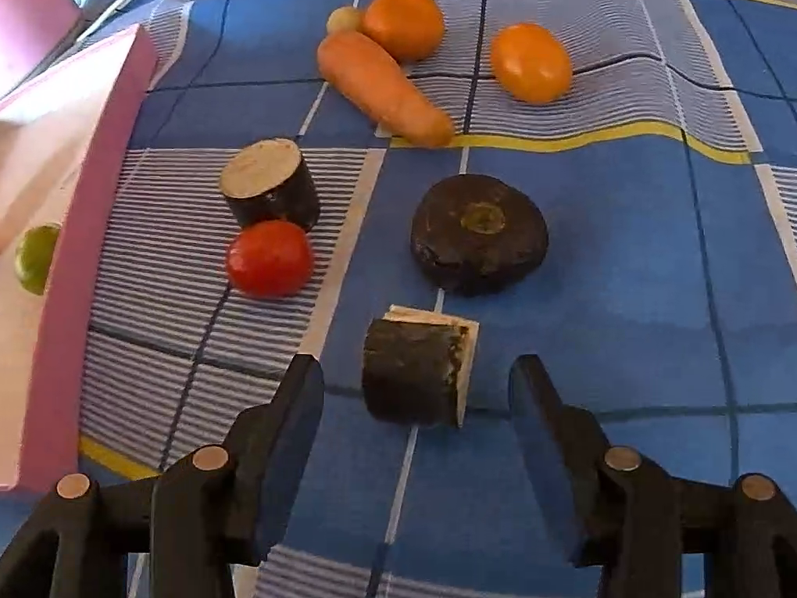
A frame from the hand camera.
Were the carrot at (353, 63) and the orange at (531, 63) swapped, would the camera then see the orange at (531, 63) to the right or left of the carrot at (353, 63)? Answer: Left
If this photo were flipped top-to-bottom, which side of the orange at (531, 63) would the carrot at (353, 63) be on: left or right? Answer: Left
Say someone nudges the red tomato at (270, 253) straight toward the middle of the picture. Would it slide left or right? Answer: Right
